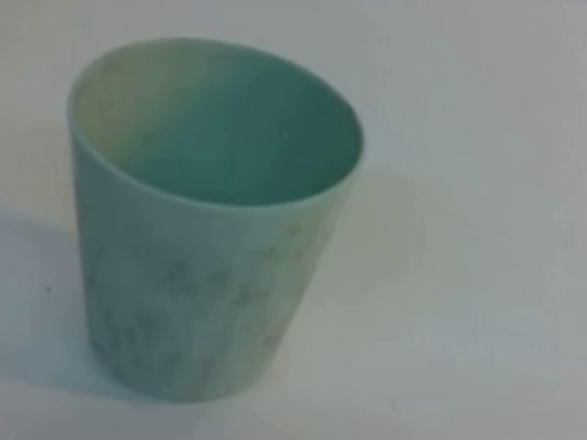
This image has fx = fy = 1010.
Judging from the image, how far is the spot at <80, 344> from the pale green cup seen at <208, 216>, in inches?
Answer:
Roughly 3.9 inches.
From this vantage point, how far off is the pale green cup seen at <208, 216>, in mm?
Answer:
Roughly 241 millimetres.
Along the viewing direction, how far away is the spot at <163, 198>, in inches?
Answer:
Roughly 9.4 inches.
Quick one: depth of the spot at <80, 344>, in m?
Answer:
Roughly 0.317 metres.
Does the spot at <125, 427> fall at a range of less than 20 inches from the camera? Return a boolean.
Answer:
True
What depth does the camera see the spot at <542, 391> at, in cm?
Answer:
Roughly 34.0 centimetres.
